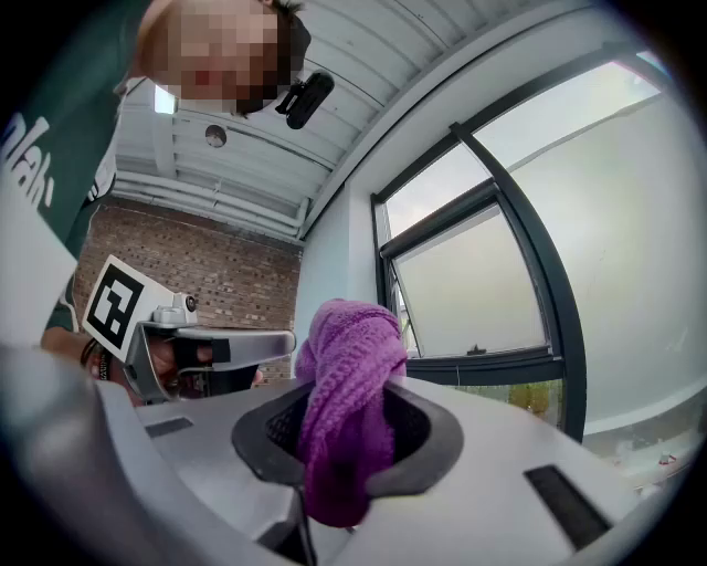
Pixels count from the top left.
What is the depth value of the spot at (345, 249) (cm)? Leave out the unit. 114.2
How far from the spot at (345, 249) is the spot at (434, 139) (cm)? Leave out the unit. 111.5
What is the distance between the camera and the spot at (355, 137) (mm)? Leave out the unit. 1211
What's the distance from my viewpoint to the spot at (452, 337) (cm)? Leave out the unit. 89.8
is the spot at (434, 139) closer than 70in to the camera yes
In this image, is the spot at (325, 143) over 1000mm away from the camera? yes
